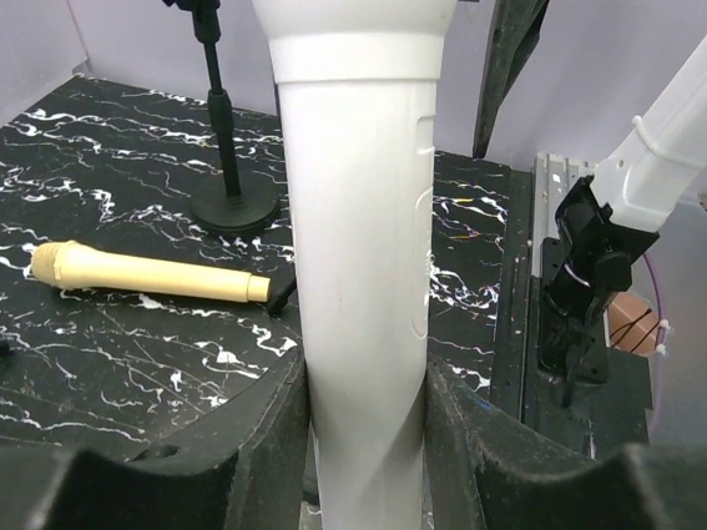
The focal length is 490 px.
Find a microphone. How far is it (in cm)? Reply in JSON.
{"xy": [71, 265], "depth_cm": 47.5}
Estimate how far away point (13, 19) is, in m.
0.659
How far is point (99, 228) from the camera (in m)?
0.563
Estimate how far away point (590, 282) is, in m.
0.475
